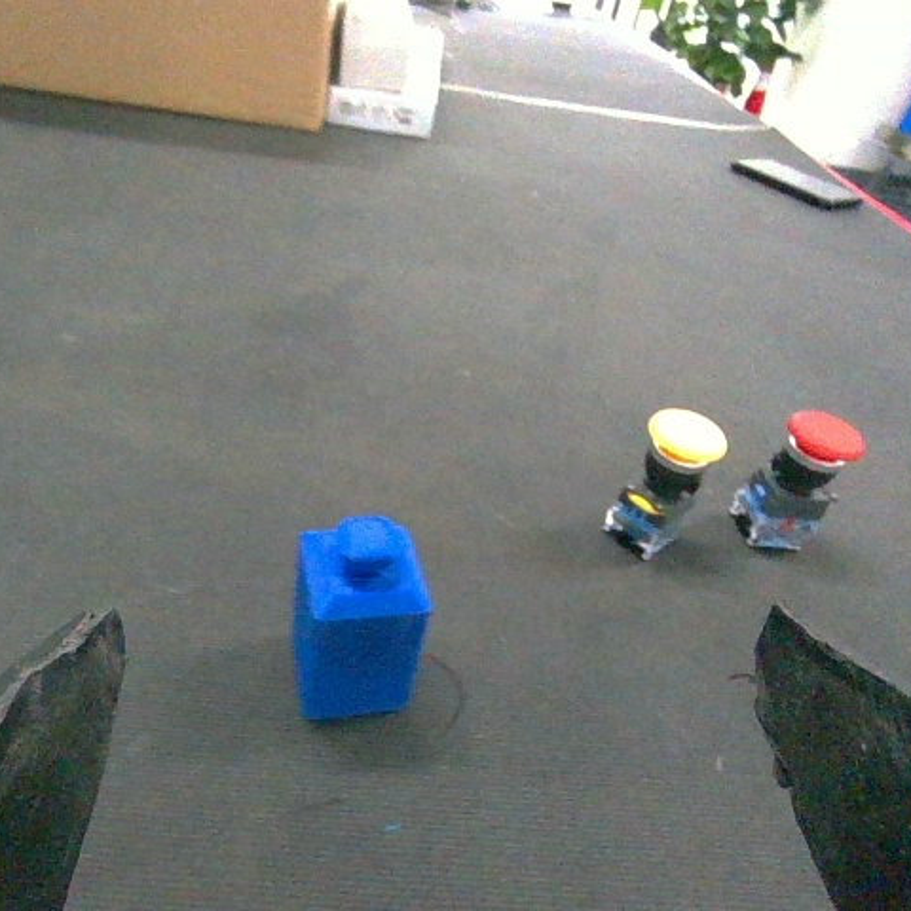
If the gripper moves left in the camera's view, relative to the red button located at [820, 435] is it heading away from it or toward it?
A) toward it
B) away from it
B)
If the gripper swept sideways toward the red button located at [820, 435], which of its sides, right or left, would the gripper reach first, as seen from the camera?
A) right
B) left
B)
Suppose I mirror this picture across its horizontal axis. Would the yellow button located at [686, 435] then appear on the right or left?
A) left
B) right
B)
